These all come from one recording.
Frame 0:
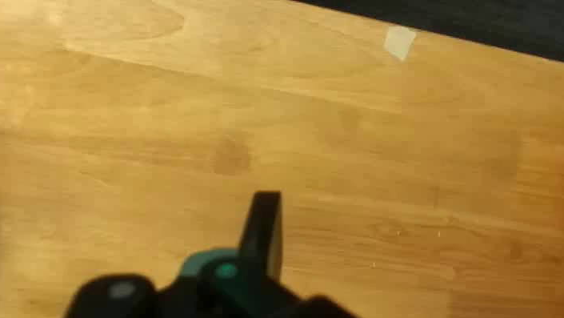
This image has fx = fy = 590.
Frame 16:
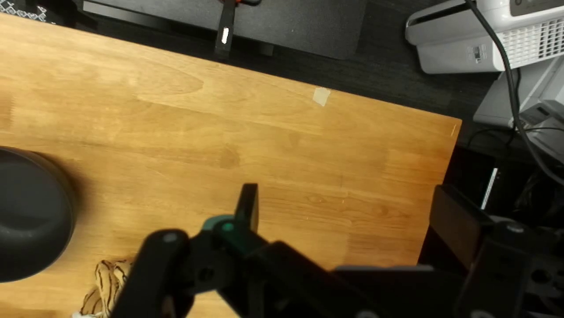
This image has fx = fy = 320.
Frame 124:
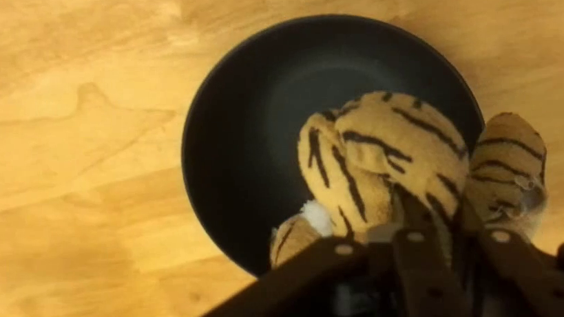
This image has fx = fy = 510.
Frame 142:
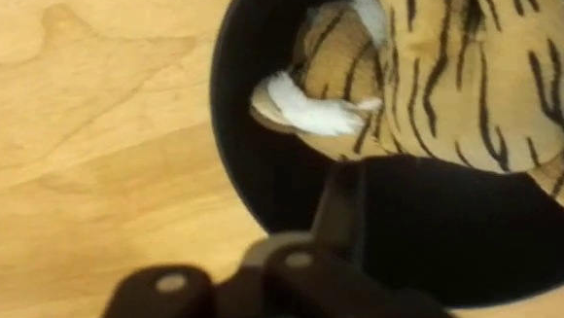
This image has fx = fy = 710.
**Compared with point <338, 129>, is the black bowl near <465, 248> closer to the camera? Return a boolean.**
False

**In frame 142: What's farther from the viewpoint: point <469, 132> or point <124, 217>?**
Point <124, 217>

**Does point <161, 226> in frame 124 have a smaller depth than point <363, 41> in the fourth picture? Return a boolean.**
False

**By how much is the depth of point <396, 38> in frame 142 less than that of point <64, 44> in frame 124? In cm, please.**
11.4 centimeters

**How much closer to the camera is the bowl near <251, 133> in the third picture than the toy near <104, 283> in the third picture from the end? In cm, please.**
9.5 centimeters

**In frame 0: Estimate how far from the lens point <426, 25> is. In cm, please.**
130.4 centimeters

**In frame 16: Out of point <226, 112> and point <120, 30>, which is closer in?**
Point <226, 112>

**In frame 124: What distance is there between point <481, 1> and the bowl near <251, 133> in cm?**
16.6 centimeters

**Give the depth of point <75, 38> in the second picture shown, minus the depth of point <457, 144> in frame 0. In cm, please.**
-9.3 centimeters

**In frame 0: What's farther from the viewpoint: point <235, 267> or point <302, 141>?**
Point <302, 141>

